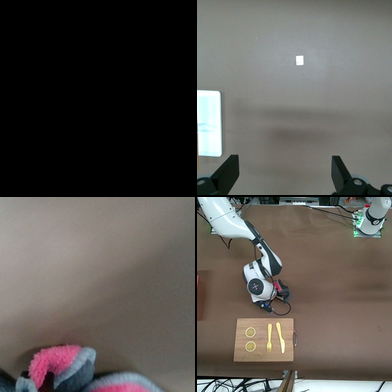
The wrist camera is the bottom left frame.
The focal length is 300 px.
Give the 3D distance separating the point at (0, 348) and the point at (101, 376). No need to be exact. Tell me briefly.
Roughly 56 mm in a straight line.
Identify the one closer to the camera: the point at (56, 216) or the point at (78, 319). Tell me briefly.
The point at (56, 216), it seems.
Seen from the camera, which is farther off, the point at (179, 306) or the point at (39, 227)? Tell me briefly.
Looks like the point at (179, 306).
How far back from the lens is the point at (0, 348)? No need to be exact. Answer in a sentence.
It's about 151 mm away.
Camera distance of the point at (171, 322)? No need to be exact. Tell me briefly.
Somewhere near 155 mm.
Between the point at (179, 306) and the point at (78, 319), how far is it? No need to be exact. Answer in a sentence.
It's about 50 mm.
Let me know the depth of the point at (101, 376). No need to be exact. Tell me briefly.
163 mm.
